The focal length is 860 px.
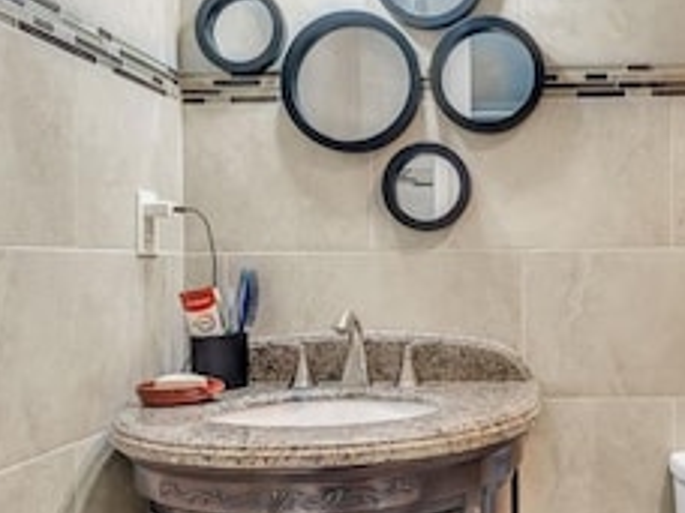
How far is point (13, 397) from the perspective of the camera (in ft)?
4.11

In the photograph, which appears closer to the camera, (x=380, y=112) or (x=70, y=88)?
(x=70, y=88)

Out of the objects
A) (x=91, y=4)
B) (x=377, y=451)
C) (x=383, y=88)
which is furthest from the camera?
(x=383, y=88)

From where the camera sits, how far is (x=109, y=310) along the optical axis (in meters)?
1.50

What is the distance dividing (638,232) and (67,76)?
105cm

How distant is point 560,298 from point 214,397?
68 cm

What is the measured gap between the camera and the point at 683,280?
64.1 inches

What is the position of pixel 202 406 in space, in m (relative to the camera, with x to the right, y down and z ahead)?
(-0.22, 0.26, 1.56)

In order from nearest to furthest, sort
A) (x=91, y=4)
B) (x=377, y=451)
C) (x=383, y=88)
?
(x=377, y=451)
(x=91, y=4)
(x=383, y=88)

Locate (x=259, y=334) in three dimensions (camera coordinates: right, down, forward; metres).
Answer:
(-0.15, 0.16, 1.82)

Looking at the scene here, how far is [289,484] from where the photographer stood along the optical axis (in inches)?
48.5

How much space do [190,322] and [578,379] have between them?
761mm

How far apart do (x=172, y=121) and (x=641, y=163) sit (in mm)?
940

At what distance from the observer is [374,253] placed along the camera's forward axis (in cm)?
177

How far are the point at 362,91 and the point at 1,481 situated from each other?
94cm

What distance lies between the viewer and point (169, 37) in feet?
5.87

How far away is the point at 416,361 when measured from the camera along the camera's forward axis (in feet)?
5.69

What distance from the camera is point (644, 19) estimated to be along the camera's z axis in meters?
1.64

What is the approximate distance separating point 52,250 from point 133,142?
1.10ft

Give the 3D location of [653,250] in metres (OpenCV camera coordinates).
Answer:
(0.63, -0.01, 1.64)

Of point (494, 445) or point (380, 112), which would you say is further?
point (380, 112)

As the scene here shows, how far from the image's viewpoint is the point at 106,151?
151 cm

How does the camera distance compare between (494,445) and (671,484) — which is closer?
(494,445)
